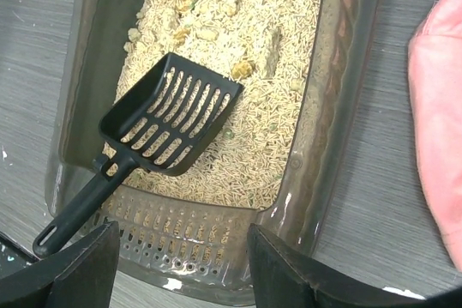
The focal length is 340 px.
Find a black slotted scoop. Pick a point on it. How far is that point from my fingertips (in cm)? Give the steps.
Where the fingertips would meet: pixel (182, 229), depth ≈ 14.9 cm
Black slotted scoop: pixel (162, 124), depth ≈ 33.5 cm
Forward = object depth − fingertip depth = 33.5 − 14.9 = 18.6 cm
Right of the fingertips ≈ -2.3 cm
Down from the fingertips ≈ -8.2 cm
Straight-line distance = √(forward² + right² + down²) = √(18.6² + (-2.3)² + (-8.2)²) = 20.5 cm
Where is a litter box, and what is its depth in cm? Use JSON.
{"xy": [183, 247], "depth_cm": 25.7}
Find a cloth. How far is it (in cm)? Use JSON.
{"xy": [438, 43], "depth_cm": 24.9}
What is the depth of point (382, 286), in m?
0.263
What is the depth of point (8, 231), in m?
0.459
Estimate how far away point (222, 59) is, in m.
0.310
